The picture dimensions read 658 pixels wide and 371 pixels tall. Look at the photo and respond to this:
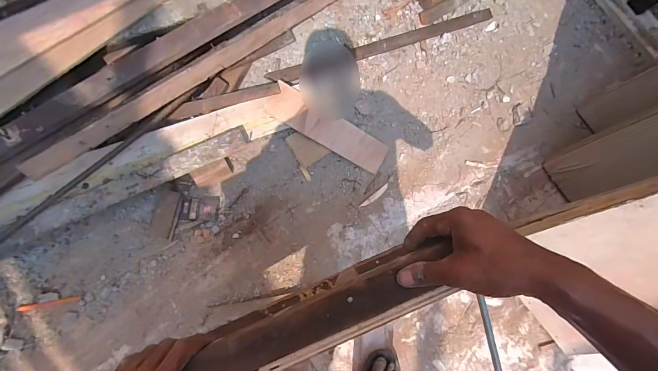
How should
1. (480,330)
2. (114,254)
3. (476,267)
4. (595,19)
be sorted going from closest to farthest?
(476,267) < (114,254) < (480,330) < (595,19)

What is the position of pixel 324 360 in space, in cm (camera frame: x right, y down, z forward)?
(-1.2, 51.4, 94.8)

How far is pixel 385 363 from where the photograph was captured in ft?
3.003

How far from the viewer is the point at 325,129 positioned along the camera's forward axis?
99.9 cm

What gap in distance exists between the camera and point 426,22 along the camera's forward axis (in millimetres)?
1106

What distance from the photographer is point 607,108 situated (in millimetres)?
1147

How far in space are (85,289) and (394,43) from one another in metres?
1.165

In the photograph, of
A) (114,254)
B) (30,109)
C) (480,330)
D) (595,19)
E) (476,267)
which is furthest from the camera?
(595,19)

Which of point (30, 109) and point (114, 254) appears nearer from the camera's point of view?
point (30, 109)

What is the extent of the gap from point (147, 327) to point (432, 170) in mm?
975

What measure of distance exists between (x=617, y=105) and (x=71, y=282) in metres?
1.800

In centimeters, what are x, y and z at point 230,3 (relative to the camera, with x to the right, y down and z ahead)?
(-25.3, -46.5, 82.5)

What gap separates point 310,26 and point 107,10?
0.536 m

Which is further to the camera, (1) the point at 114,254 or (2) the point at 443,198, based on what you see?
(2) the point at 443,198

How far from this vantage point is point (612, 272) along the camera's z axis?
753mm

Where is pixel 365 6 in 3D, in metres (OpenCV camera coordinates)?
(0.119, -0.589, 1.061)

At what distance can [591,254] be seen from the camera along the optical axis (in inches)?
30.53

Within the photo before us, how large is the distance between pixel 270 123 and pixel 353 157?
27.9 cm

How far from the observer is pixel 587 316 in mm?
254

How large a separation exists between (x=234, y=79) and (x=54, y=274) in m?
0.737

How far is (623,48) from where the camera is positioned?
118.3 centimetres

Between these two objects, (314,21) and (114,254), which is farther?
(314,21)

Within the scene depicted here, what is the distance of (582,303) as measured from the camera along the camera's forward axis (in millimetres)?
252
